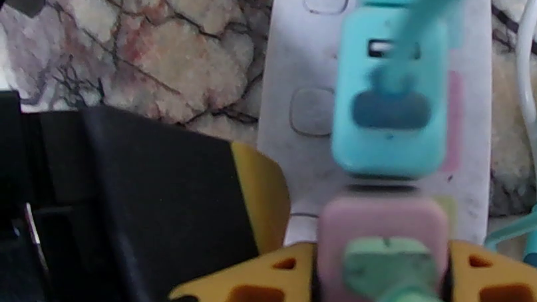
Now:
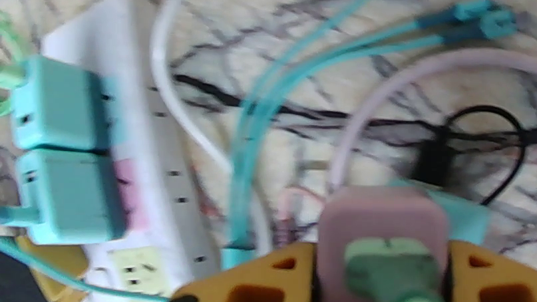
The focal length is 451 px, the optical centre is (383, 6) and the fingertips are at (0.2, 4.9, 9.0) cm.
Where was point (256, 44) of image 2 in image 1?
out of view
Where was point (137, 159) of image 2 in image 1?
[469, 78]
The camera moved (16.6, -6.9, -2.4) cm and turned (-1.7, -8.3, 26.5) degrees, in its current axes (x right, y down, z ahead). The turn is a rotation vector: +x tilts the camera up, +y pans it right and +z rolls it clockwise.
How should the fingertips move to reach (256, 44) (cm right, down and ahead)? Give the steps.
Same point in image 1: out of view, so can't triangulate
Depth: about 20.6 cm
Right of the camera: about -6.0 cm
Down from the camera: about 1.8 cm
From the fingertips = (right, down, depth) - fingertips = (-6.0, 1.8, 20.6) - (0.2, 4.9, 9.0) = (-6.2, -3.1, 11.6) cm
Would closing now pinch that exact spot? no
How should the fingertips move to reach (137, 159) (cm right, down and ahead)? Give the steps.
Same point in image 1: (469, 78)
Lens distortion: too large to triangulate
Depth: about 16.8 cm
Right of the camera: about -11.0 cm
Down from the camera: about 6.8 cm
From the fingertips = (right, down, depth) - fingertips = (-11.0, 6.8, 16.8) - (0.2, 4.9, 9.0) = (-11.2, 1.9, 7.8) cm
Would closing now pinch that exact spot? no
